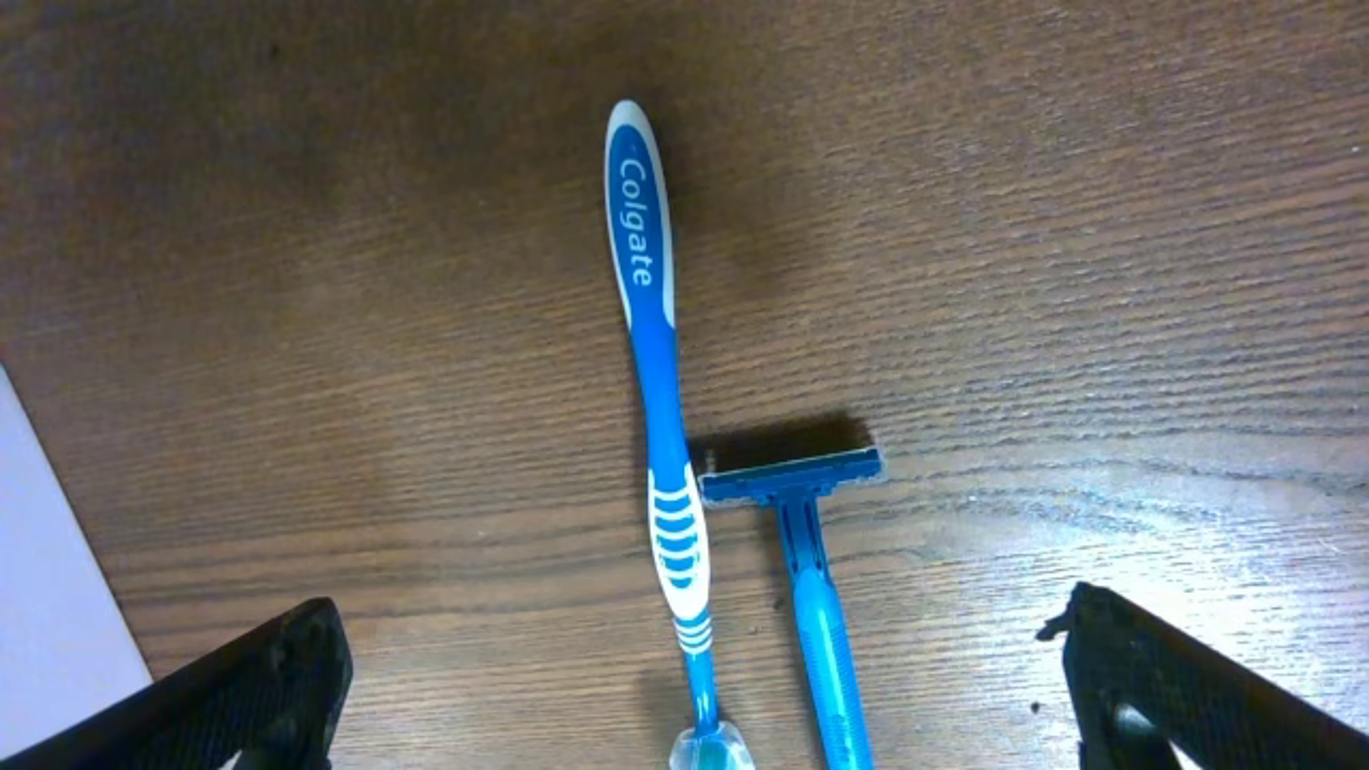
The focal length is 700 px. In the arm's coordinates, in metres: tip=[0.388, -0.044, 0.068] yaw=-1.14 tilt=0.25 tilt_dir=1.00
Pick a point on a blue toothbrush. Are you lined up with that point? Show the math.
Blue toothbrush: pixel (634, 266)
Spot straight below the gripper: (718, 474)
Error right in the image: about -0.019 m
Error up in the image: about 0.047 m
Image right, in the arm's axes = (cos(yaw), sin(yaw)) = (cos(-1.14), sin(-1.14)) = (0.418, -0.909)
Image up, in the arm's axes = (-sin(yaw), cos(yaw)) = (0.909, 0.418)
Move = error right * image right + error up * image up = -0.019 * (0.418, -0.909) + 0.047 * (0.909, 0.418) = (0.035, 0.037) m
Goal = tip + move = (0.388, -0.044) + (0.035, 0.037) = (0.423, -0.007) m
Distance to move = sqrt(0.035^2 + 0.037^2) = 0.051 m
Lined up (within 0.02 m)? 0.051 >= 0.02, so no
